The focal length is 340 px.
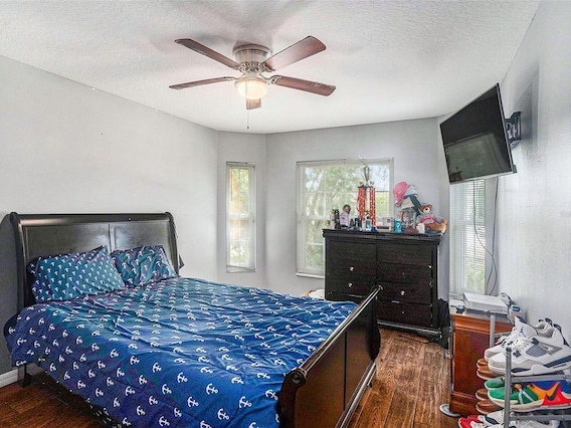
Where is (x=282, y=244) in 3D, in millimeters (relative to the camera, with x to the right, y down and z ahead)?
(-42, 471, 5205)

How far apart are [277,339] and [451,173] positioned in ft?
6.62

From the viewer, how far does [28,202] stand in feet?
8.98

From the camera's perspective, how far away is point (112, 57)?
2574mm

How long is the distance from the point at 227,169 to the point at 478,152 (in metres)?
3.53

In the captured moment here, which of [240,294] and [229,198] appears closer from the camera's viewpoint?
[240,294]

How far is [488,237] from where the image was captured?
3.59 m

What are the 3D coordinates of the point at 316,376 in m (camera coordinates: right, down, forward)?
(0.14, 0.75, 1.57)

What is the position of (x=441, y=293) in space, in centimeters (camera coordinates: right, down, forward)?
(189, 97, 416)

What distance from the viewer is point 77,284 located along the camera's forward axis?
2.71m

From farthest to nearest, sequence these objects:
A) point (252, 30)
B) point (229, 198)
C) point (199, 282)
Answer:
point (229, 198), point (199, 282), point (252, 30)

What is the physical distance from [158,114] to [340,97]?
2130mm

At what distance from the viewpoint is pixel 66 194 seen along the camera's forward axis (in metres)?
3.03

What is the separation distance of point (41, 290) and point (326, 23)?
2825mm

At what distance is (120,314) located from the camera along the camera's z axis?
2.36 m

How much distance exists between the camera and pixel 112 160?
3436mm

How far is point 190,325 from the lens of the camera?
221 cm

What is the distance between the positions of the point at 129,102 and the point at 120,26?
1611 millimetres

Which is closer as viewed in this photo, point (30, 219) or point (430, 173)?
point (30, 219)

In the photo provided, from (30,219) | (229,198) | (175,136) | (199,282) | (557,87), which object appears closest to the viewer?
(557,87)

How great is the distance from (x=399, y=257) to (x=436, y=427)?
1940 mm

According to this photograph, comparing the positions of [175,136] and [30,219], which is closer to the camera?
[30,219]

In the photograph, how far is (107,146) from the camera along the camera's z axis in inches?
133
